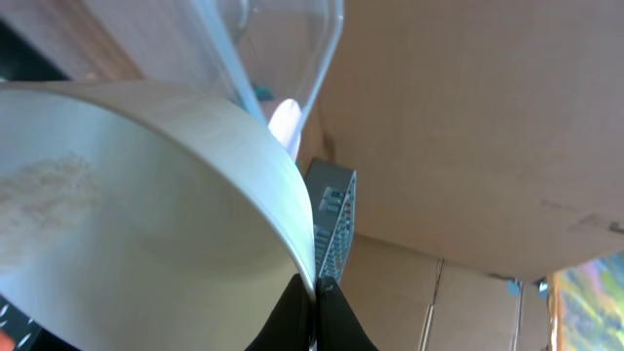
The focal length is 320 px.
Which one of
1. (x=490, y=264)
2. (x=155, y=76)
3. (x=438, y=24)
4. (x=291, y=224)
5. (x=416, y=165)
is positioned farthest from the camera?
(x=490, y=264)

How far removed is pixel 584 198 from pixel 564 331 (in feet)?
2.631

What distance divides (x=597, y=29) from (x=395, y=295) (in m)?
1.082

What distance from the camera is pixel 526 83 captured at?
477 millimetres

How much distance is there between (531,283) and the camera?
3.978 feet

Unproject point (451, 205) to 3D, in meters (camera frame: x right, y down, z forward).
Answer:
(0.386, 0.080, 0.878)

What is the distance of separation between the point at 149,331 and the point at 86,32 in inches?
6.86

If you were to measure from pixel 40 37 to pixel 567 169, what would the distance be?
775mm

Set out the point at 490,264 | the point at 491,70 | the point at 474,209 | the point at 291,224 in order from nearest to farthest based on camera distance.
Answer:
the point at 291,224 < the point at 491,70 < the point at 474,209 < the point at 490,264

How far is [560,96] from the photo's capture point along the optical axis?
478mm

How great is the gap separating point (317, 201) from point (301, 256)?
0.619 m

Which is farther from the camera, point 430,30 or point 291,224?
point 430,30

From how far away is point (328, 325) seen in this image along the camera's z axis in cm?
6.4

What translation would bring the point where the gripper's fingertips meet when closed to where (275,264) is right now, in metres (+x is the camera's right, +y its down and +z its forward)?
(-0.014, 0.002, 0.034)

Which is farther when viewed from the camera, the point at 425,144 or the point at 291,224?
the point at 425,144

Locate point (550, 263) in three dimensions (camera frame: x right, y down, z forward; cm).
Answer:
(75.5, 27.8, 99.7)

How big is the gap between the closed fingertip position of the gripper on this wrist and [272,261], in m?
0.038

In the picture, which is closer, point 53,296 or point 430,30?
point 53,296

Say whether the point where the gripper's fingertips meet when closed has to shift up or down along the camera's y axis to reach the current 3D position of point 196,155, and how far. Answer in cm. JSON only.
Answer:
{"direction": "up", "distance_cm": 3.8}

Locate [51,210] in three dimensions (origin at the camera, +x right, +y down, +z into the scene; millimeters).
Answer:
(-92, 12, 110)

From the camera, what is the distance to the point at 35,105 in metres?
0.090

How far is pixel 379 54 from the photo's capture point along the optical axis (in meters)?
0.521

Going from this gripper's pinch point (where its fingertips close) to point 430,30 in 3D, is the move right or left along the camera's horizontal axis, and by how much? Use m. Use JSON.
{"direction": "right", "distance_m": 0.171}

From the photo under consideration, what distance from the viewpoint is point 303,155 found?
664 millimetres

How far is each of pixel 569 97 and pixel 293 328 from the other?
58.9 centimetres

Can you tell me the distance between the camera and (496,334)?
116.6cm

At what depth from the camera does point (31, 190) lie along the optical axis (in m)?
0.102
